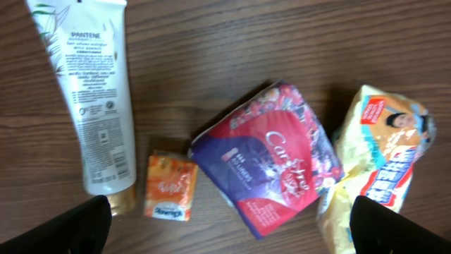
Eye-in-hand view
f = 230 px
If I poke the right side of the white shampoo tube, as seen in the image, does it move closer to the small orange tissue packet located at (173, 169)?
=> no
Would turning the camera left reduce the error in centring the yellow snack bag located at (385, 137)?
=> no
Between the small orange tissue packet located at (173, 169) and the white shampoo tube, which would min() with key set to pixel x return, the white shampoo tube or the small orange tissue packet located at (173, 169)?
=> the white shampoo tube
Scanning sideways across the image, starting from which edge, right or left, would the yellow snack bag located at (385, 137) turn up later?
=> left
